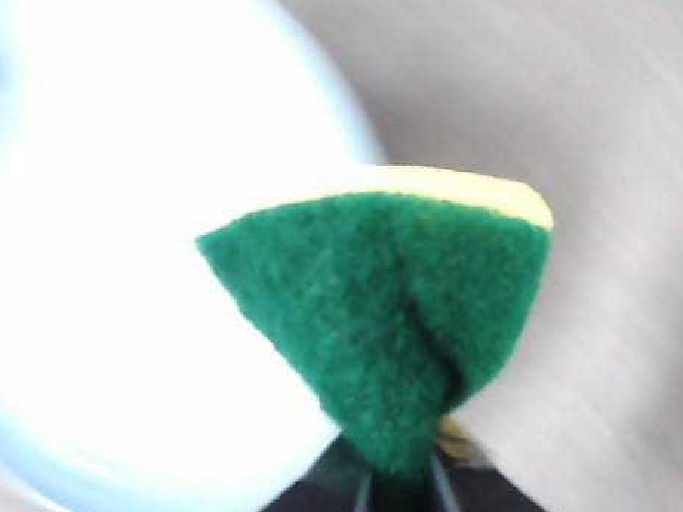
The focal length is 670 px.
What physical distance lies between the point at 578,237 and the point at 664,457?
0.102m

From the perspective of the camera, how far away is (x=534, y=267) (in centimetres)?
10.4

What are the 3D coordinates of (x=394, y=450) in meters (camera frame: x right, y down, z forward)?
(0.008, 0.030, 0.101)

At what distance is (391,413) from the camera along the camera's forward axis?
10.1 centimetres

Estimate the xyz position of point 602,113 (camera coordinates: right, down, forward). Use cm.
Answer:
(12.4, -6.8, 31.4)

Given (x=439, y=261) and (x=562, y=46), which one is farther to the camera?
(x=562, y=46)

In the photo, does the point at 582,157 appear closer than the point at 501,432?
No

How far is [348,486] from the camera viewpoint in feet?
0.306

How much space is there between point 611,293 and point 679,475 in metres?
0.079

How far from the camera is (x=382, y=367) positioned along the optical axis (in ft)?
0.328

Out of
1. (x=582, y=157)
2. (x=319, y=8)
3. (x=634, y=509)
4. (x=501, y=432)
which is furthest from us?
(x=319, y=8)

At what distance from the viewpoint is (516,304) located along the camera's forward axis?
0.104 metres

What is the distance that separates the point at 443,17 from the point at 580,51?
0.079 meters

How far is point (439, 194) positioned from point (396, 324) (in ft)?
0.068

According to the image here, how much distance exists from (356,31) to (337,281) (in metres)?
0.315

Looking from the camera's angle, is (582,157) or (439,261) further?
(582,157)

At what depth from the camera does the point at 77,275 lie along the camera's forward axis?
0.259 m

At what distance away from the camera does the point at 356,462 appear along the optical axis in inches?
3.98

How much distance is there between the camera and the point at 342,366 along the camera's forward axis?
0.328ft

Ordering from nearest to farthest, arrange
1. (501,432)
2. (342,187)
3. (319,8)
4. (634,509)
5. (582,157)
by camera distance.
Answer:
(342,187) → (634,509) → (501,432) → (582,157) → (319,8)

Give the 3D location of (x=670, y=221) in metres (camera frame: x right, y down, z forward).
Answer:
(0.144, -0.016, 0.284)

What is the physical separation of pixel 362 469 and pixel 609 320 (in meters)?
0.213

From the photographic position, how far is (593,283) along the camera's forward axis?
288 millimetres
